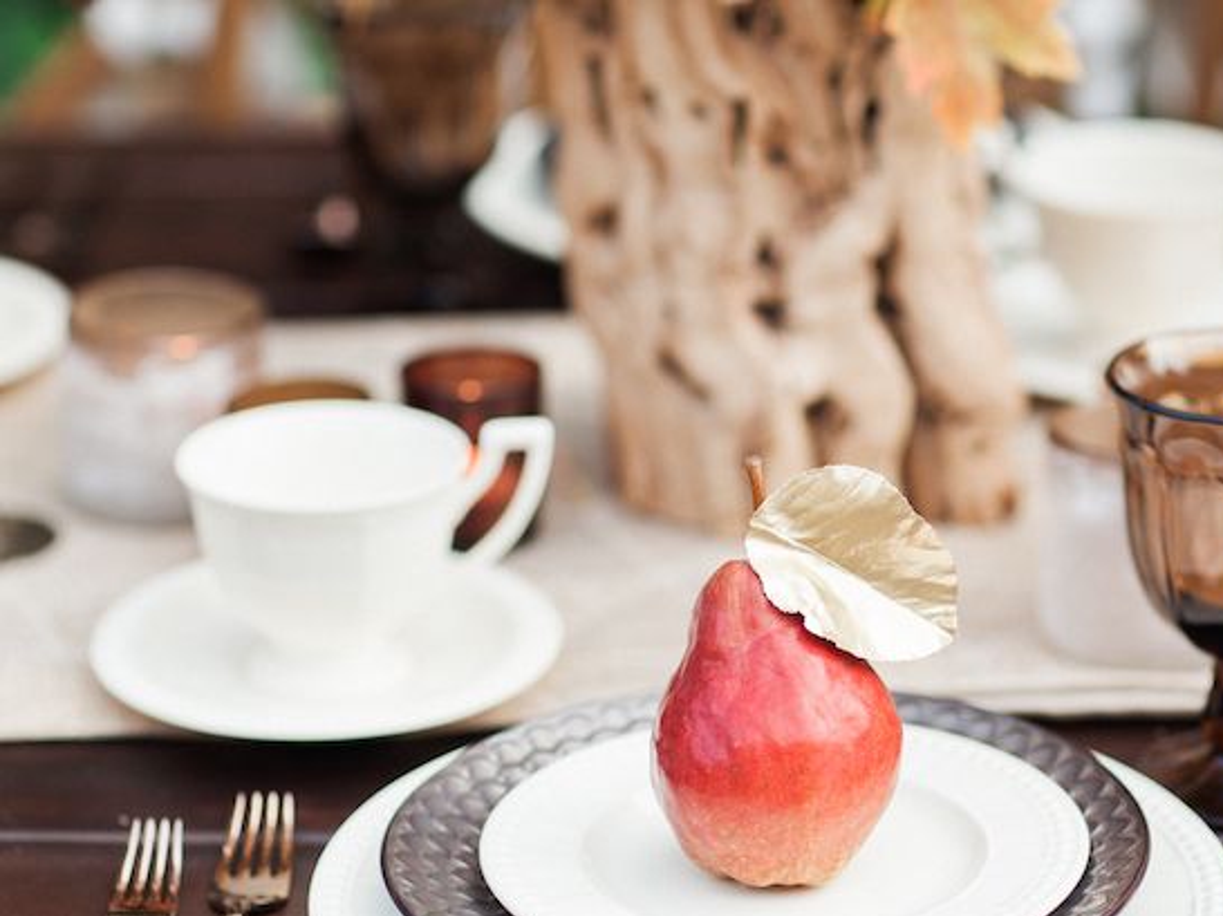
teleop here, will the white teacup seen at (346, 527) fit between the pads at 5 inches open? Yes.
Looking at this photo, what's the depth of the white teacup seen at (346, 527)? About 46.7 inches.
